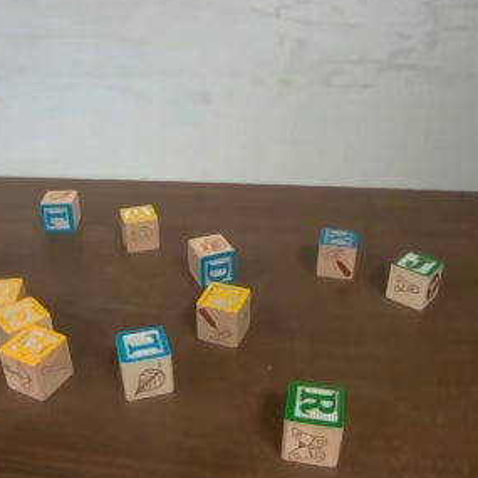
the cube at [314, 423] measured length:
0.042 metres
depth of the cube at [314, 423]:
0.279 metres
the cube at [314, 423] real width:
0.029 metres
